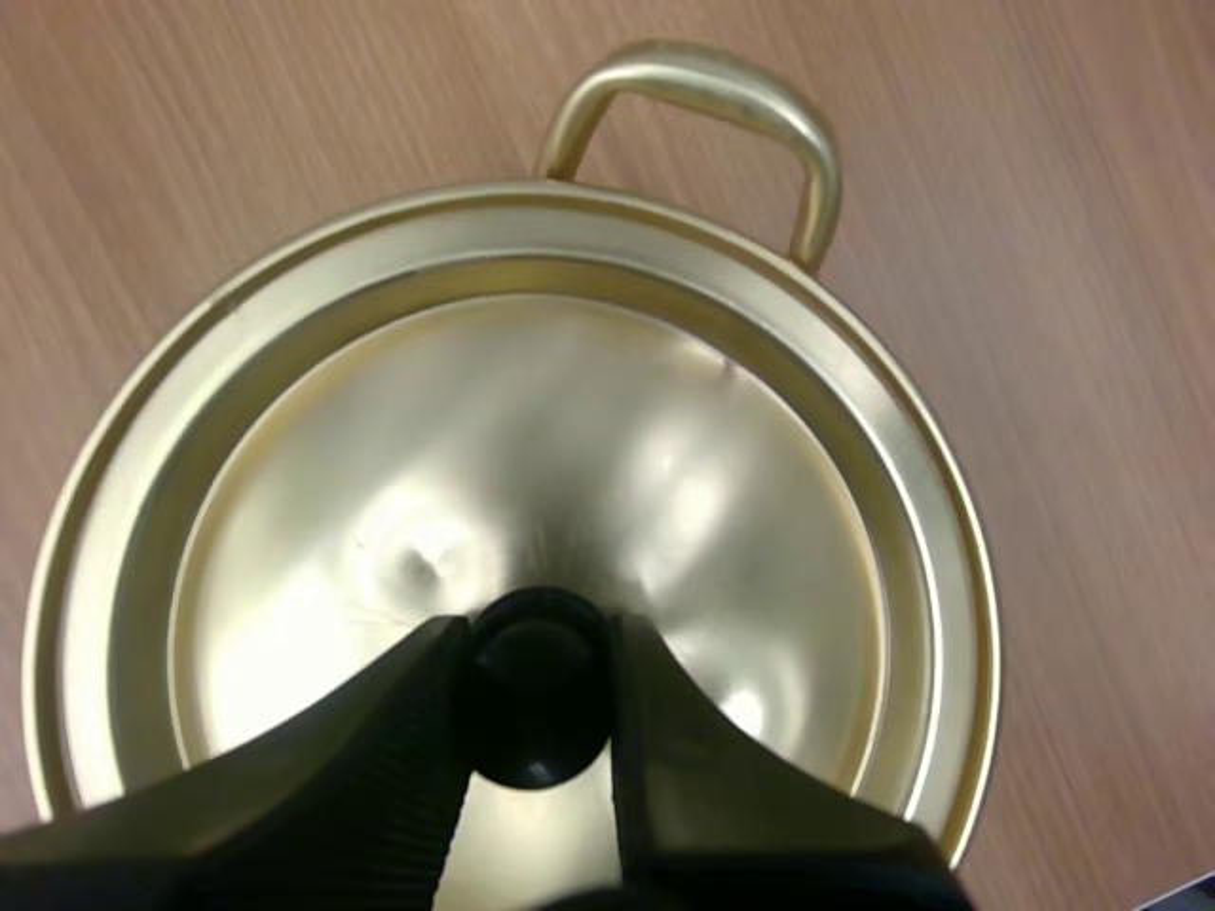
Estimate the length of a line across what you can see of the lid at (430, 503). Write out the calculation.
True size ≈ 17.2 cm
Edge pixels: (68, 484), (980, 532)
Size in pixels = √((980 − 68)² + (532 − 484)²) = 913 px
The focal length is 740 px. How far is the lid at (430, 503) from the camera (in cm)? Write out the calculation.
Distance = focal length × true size / size in pixels = 740 × 17.2 / 913 = 13.9 cm
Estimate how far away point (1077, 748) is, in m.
0.21
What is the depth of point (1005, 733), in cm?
21.1
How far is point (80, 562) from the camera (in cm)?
13.4
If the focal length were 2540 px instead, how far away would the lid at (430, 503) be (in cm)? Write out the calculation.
Distance = focal length × true size / size in pixels = 2540 × 17.2 / 913 = 47.9 cm
